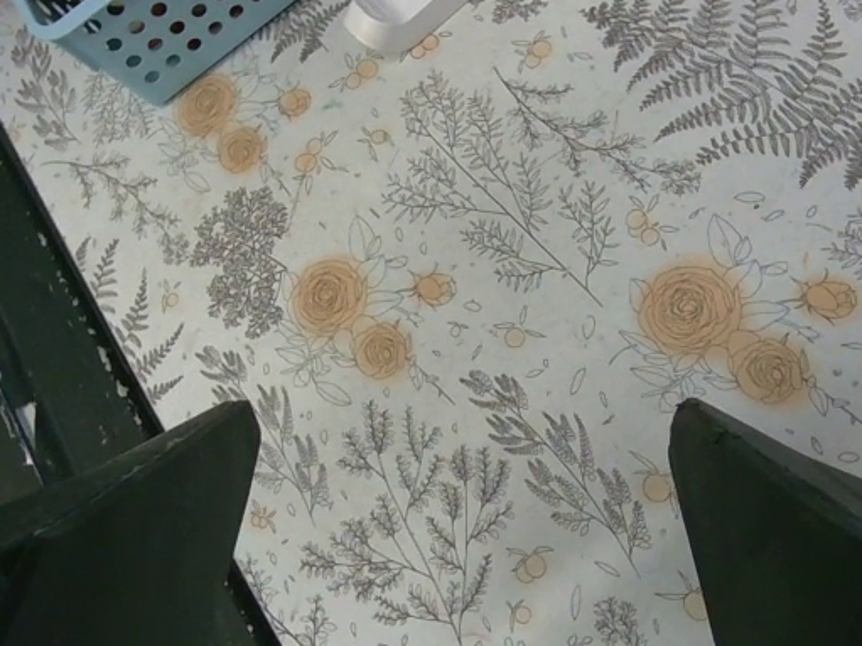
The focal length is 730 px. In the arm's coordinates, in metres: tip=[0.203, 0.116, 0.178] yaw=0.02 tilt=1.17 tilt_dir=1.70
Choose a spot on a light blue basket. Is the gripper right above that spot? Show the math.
Light blue basket: at (145, 34)
Going straight down, the gripper lands at: (571, 478)
Offset right in the picture ≈ -0.202 m
Offset up in the picture ≈ 0.226 m
Picture right, in the arm's axes = (cos(yaw), sin(yaw)) = (cos(0.02), sin(0.02)) = (1.000, 0.020)
Picture up, in the arm's axes = (-sin(yaw), cos(yaw)) = (-0.020, 1.000)
Move = offset right × picture right + offset up × picture up = -0.202 × (1.000, 0.020) + 0.226 × (-0.020, 1.000) = (-0.207, 0.222) m
Target = tip + move = (0.203, 0.116) + (-0.207, 0.222) = (-0.004, 0.338) m
Distance to move = √((-0.207)² + 0.222²) = 0.304 m
Lined up (within 0.02 m)? 0.304 ≥ 0.02, so no
